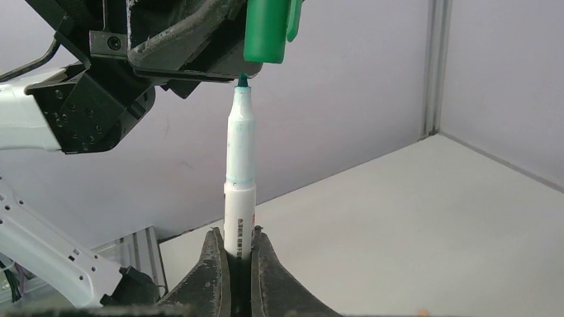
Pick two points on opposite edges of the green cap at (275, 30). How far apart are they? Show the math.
True size ≈ 1.3 cm
Edge pixels: (246, 28), (296, 32)
Apparent size = √((296 − 246)² + (32 − 28)²) = 50 px
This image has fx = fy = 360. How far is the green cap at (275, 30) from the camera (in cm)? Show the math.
Distance from the camera = focal length × true size / apparent size = 360 × 1.3 / 50 = 9.4 cm
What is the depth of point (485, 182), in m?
0.685
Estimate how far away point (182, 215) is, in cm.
81.4
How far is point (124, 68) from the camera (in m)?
0.254
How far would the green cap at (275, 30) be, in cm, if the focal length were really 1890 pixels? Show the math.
Distance from the camera = focal length × true size / apparent size = 1890 × 1.3 / 50 = 49.1 cm
